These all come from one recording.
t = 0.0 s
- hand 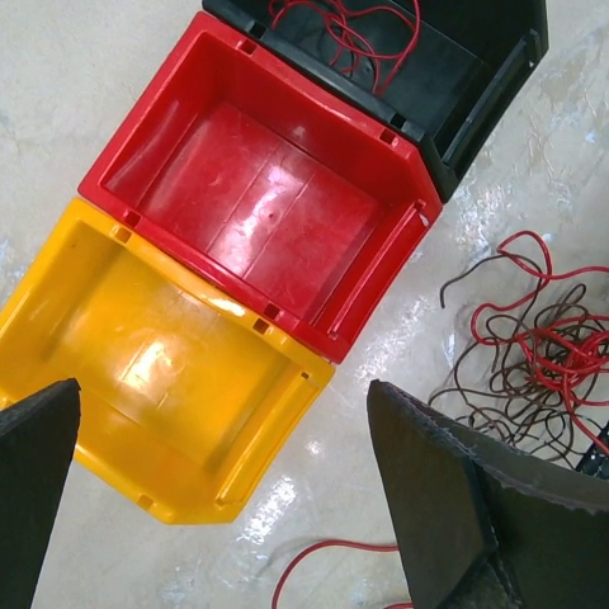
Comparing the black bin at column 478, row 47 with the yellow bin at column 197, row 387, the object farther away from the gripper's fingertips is the black bin.
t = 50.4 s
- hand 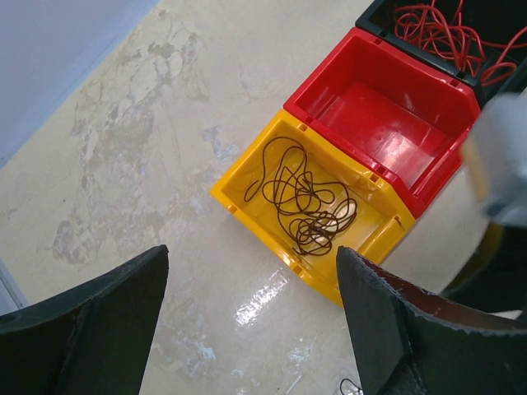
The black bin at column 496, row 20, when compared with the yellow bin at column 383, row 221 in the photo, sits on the right.
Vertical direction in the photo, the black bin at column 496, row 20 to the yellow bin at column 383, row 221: down.
